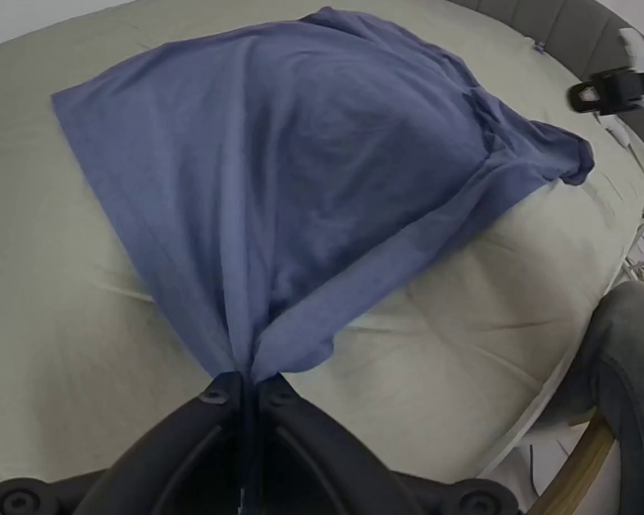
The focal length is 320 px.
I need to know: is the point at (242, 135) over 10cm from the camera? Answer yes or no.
yes

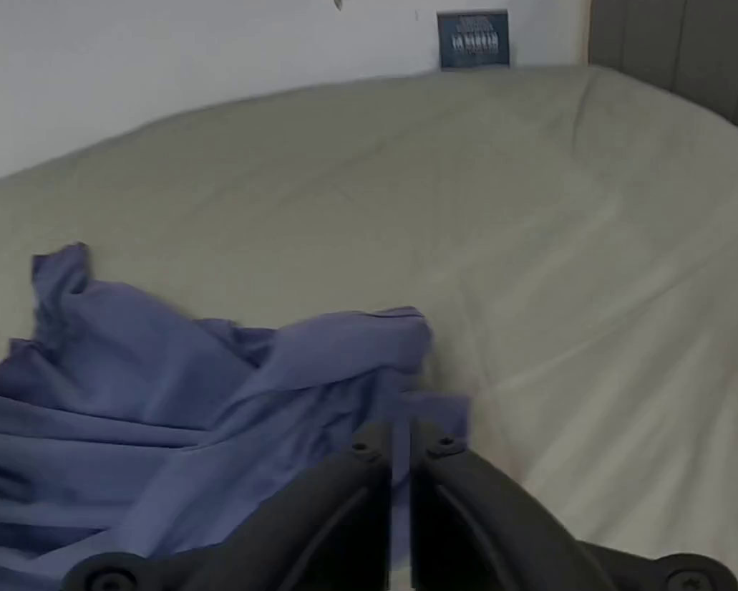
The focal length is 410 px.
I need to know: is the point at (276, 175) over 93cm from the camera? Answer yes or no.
no

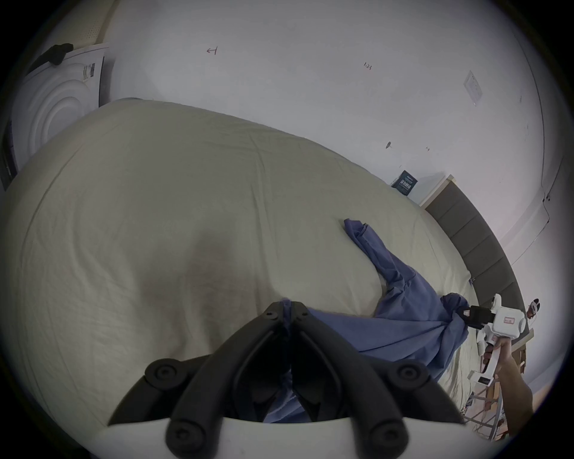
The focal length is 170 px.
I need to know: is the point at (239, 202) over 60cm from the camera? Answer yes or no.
no

